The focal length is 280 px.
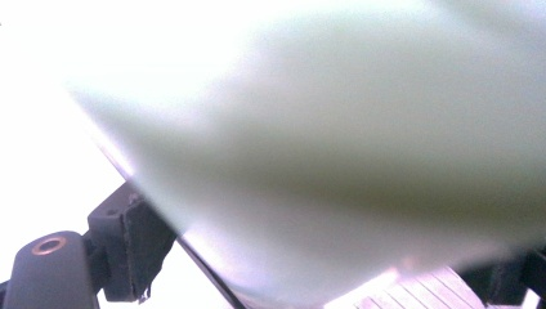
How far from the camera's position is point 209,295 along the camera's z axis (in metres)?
0.17

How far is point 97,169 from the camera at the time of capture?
8.61 inches

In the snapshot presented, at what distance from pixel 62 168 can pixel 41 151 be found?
0.089ft

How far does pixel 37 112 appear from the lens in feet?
0.81

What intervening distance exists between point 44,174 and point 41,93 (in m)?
0.09

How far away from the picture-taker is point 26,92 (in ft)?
0.85

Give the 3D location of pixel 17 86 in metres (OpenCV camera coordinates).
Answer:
(-0.240, -0.063, 0.262)

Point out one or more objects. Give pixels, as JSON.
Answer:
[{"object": "green bottle", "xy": [322, 147]}]

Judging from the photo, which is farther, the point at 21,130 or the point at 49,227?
the point at 21,130

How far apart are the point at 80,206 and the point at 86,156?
4.4 cm

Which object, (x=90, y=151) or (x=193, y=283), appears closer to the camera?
(x=193, y=283)

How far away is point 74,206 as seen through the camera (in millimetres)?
202

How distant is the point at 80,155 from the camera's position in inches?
8.85

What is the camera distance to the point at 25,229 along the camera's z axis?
193 mm

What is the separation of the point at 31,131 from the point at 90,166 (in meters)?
0.07

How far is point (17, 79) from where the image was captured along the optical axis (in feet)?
0.88

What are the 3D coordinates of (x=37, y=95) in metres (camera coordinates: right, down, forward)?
(-0.217, -0.054, 0.257)
